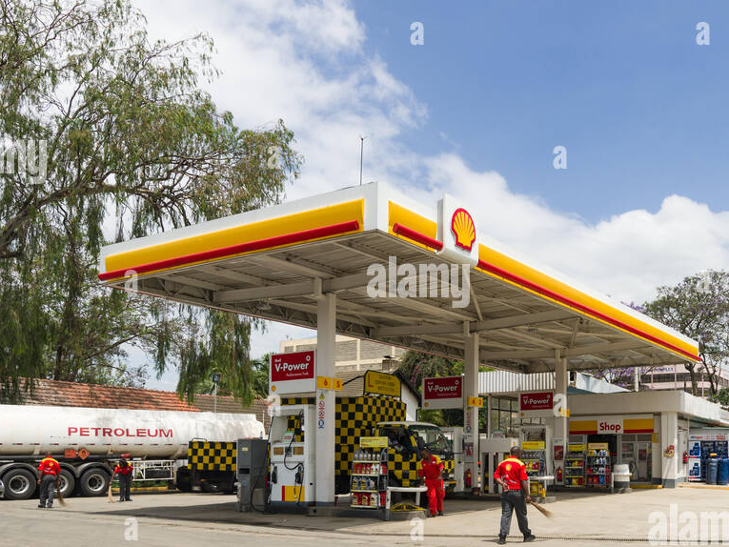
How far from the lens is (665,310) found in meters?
50.6

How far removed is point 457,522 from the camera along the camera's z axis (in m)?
17.9

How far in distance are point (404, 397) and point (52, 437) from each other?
11255 millimetres

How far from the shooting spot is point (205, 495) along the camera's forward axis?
95.6 ft

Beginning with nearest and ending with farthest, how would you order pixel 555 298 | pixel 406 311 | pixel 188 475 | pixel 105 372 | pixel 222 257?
pixel 222 257 < pixel 555 298 < pixel 406 311 < pixel 188 475 < pixel 105 372

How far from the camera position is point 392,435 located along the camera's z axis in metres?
22.0

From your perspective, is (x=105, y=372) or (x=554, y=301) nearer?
(x=554, y=301)

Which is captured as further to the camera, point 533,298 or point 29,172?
point 29,172

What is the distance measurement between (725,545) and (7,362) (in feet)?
73.5

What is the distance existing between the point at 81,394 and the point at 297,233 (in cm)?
2001

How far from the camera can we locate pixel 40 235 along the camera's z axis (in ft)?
92.5

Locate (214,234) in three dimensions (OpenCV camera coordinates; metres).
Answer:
(-2.96, -0.75, 17.70)

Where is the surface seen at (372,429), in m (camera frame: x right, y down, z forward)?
(0.20, 4.09, 22.84)

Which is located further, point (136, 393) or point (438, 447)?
point (136, 393)

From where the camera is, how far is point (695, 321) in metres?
49.8

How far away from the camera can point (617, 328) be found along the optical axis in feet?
83.6

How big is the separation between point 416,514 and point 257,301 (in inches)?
287

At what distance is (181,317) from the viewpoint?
30.8 m

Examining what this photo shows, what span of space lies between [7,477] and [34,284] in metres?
6.00

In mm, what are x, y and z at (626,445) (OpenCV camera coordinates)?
(10196, 6686, 33247)

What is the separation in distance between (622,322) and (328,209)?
1318 centimetres

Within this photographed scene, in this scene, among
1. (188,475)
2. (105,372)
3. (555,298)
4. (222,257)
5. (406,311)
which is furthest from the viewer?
(105,372)

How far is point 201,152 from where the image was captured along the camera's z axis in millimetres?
28898
